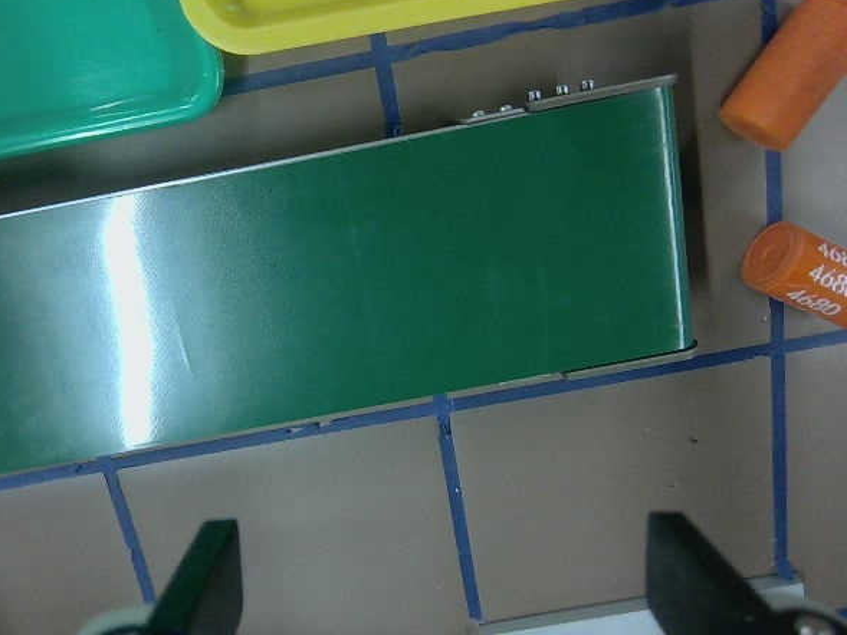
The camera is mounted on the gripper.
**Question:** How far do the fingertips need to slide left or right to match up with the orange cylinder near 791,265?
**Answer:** 23.8 cm right

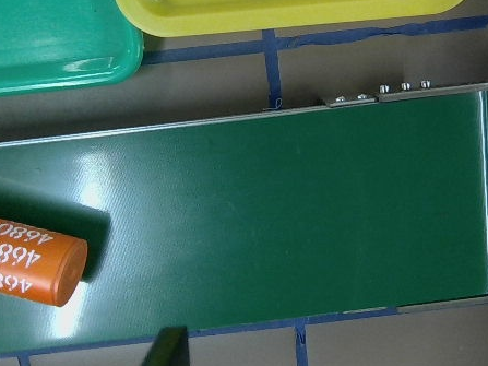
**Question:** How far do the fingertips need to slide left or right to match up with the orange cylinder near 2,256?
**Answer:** 21.2 cm left

